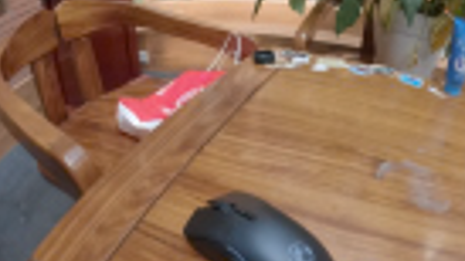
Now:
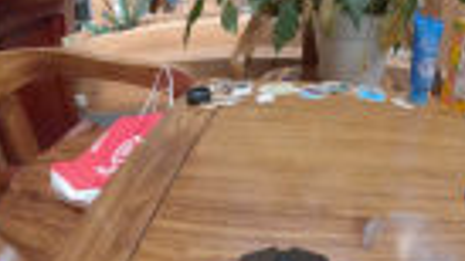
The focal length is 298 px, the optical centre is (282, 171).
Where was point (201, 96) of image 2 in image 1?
[266, 58]
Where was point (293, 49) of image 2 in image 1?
[353, 37]
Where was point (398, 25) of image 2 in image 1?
[448, 27]
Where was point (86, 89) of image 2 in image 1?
[150, 47]
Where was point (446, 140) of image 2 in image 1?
out of view
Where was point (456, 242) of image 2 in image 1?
[453, 193]
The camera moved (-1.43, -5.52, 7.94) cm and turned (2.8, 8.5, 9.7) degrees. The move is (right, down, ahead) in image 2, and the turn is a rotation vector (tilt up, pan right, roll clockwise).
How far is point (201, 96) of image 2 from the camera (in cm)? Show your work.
In image 1: (266, 58)
Lens distortion: too large to triangulate
Estimated depth ≈ 45.5 cm
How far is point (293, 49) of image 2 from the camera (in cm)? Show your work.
In image 1: (353, 37)
Lens distortion: too large to triangulate
Estimated depth ≈ 142.8 cm
